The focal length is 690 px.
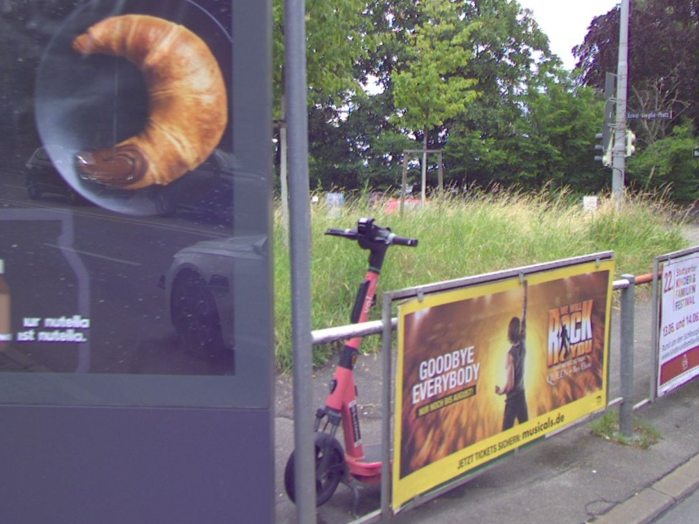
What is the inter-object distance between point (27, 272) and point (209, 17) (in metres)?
1.09

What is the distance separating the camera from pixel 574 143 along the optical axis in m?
32.2

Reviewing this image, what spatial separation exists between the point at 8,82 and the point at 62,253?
0.62 metres

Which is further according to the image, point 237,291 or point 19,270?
point 237,291

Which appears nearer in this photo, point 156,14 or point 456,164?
point 156,14

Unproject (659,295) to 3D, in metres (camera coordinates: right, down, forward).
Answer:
(1.98, 0.19, 4.60)

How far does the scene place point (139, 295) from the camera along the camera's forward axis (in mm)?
4829

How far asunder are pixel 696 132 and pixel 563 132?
6530 millimetres

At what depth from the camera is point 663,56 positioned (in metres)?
40.9

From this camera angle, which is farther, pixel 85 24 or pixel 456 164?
pixel 456 164

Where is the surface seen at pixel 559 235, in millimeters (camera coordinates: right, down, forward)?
(3006, -385, 10180)

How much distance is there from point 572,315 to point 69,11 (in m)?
6.29

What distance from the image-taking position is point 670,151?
102 feet

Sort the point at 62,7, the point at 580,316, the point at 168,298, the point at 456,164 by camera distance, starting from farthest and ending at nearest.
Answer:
the point at 456,164, the point at 580,316, the point at 168,298, the point at 62,7

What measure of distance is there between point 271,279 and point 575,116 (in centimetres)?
2903

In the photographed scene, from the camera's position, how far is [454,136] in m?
30.2

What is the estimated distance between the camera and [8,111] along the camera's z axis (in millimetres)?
2336

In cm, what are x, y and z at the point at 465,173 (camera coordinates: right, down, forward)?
(540, -404, 3263)

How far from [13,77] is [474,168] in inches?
1193

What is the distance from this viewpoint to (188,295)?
4975 millimetres

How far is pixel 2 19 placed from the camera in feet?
7.57

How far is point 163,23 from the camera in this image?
232 centimetres

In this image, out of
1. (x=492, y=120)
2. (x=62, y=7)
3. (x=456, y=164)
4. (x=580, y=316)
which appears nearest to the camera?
(x=62, y=7)
